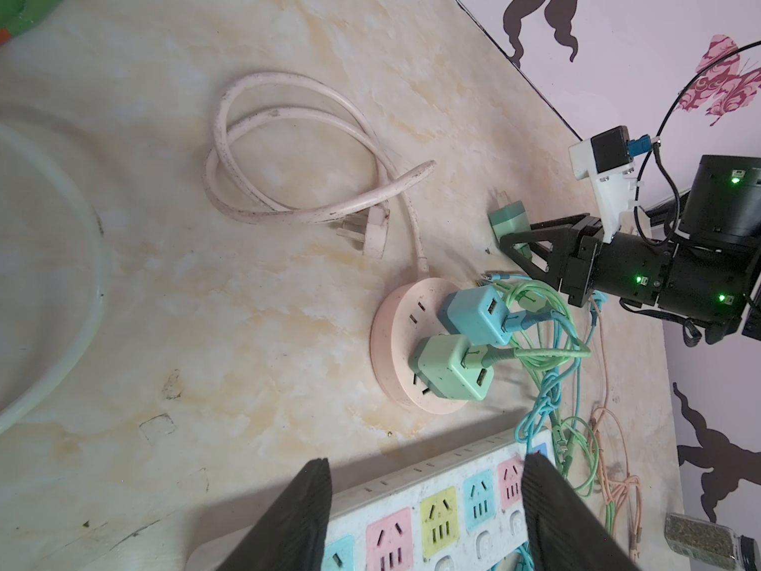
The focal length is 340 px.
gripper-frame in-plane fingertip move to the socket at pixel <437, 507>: right 11 millimeters / down 149 millimeters
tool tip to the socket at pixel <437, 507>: 172 millimeters
